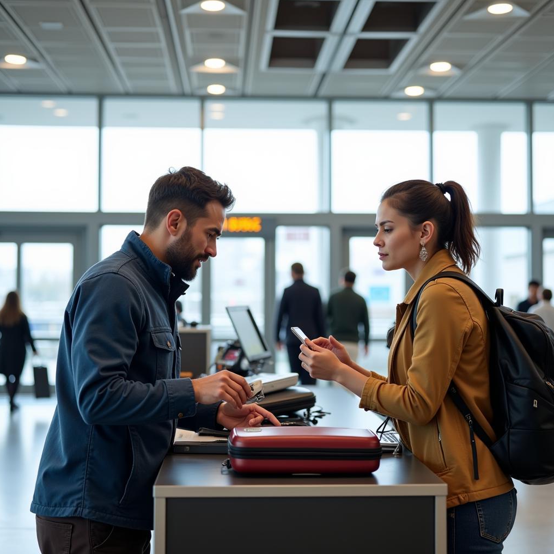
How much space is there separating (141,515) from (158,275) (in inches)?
22.2

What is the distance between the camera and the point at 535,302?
8.29 metres

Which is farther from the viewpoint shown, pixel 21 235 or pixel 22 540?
pixel 21 235

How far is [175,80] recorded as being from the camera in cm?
786

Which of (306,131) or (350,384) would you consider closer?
(350,384)

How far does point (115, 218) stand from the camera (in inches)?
331

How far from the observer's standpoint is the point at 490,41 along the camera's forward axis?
650 cm

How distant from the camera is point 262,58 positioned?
7003 mm

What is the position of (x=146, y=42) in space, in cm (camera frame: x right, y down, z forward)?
(-131, -236, 652)

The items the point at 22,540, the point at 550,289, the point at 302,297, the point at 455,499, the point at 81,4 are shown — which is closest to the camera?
the point at 455,499

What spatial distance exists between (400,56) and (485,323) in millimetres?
5925

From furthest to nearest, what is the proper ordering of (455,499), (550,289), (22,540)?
(550,289)
(22,540)
(455,499)

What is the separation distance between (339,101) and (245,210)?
1.95 metres

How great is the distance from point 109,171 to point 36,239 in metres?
1.39

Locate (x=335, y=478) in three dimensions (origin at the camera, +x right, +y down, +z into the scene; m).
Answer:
(0.13, 0.43, 1.37)

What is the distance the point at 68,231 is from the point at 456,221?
25.5 ft

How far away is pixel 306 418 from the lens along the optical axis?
247 centimetres

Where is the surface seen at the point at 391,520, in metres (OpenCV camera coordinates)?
(0.23, 0.50, 1.31)

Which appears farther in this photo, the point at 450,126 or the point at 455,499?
the point at 450,126

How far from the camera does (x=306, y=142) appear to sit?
870 centimetres

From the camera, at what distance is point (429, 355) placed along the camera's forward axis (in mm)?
1440

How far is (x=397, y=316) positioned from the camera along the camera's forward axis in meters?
1.70

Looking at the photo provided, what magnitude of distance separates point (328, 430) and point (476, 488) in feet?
1.17
